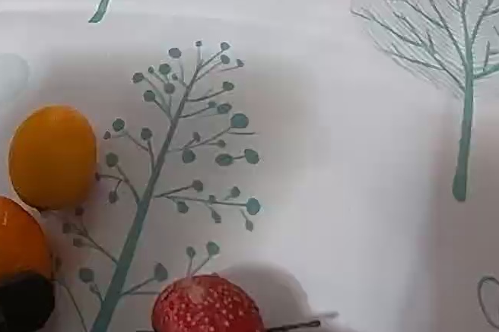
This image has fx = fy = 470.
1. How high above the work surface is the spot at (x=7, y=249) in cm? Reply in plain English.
Its height is 2.8 cm.
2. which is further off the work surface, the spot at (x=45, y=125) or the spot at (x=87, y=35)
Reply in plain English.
The spot at (x=45, y=125) is higher.
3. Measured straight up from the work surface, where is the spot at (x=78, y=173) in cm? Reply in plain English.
It's 1.6 cm up.
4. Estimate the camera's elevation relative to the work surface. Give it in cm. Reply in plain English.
The camera is at 13.8 cm.
